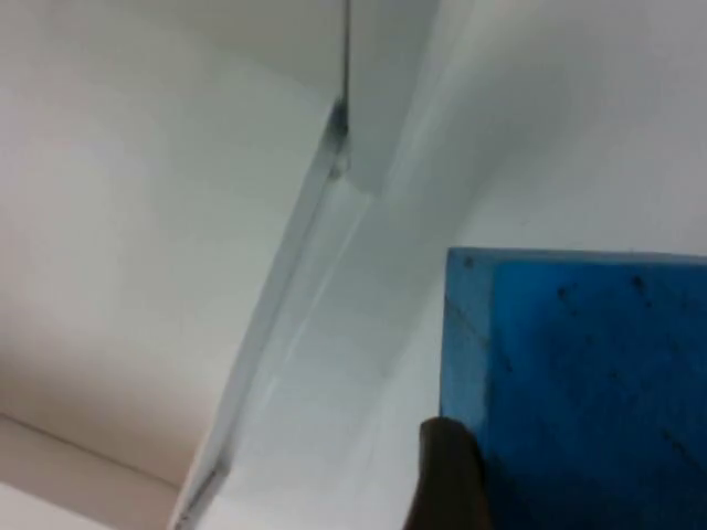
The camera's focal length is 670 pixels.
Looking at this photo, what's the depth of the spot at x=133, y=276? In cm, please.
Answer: approximately 27.6 centimetres
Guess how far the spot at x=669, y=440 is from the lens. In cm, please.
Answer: approximately 9.9 centimetres
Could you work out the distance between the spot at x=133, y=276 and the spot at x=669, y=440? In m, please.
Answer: approximately 0.225 metres
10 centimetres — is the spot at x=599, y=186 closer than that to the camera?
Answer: nope
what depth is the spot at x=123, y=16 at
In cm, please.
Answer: approximately 27.5 centimetres
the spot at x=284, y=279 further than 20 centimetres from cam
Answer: yep
